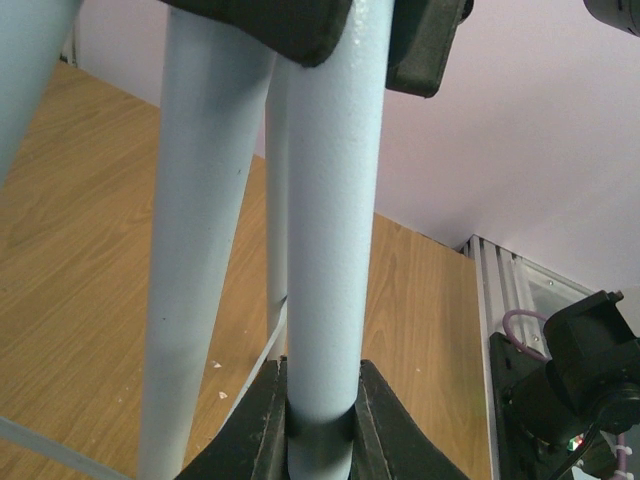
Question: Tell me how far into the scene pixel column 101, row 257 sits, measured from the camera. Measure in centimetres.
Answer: around 35.7 cm

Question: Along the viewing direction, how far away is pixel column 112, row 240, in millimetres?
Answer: around 376 mm

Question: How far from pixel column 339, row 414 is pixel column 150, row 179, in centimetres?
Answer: around 45.1 cm

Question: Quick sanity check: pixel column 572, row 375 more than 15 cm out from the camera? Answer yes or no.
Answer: yes

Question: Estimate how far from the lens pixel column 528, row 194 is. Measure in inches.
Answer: around 22.6 in

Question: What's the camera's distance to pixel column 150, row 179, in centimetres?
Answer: around 45.9 cm

